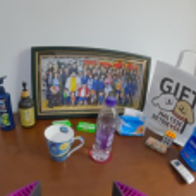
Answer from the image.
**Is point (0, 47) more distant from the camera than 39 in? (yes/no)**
No

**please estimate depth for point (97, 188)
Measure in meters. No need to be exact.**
0.39

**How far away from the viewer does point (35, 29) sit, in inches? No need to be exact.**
24

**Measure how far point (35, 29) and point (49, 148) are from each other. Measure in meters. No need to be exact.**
0.53

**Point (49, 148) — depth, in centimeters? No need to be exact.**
44

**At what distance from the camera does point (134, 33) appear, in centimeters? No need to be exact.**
76

